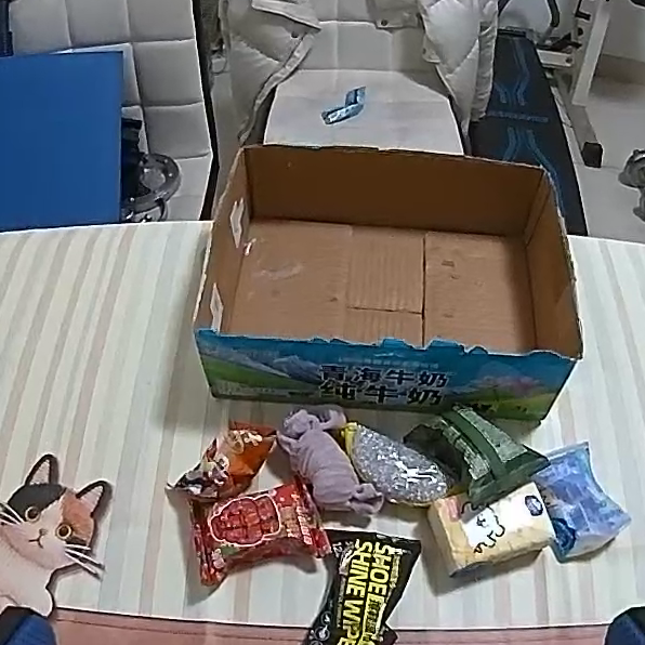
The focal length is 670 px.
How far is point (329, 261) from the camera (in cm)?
71.3
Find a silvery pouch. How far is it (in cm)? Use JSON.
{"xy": [402, 466], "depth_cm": 57.0}
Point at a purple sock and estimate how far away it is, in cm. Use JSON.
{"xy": [326, 466], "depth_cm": 56.3}
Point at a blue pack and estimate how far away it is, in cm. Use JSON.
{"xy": [586, 504], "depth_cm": 55.1}
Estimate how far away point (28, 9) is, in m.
0.972
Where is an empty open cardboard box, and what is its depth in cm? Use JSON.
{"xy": [391, 288], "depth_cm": 69.6}
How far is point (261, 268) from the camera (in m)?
0.707
